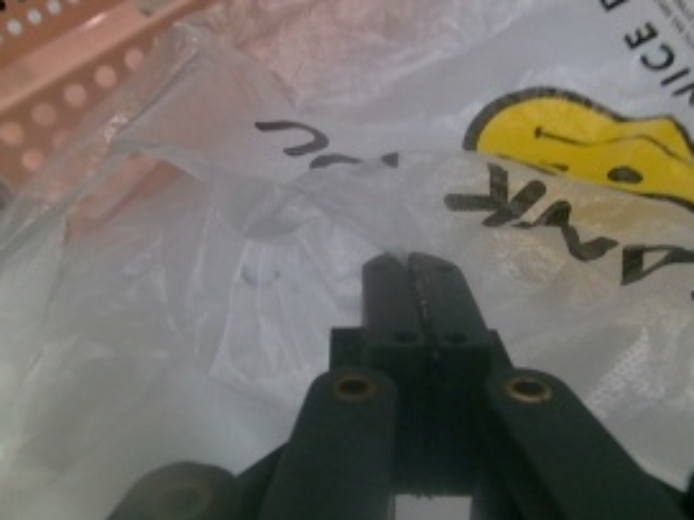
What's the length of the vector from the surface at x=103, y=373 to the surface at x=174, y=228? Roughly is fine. Approx. 7 cm
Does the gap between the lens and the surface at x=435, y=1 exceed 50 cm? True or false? False
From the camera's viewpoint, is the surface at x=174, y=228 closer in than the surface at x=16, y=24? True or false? True
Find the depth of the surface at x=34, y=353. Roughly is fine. Approx. 25 cm
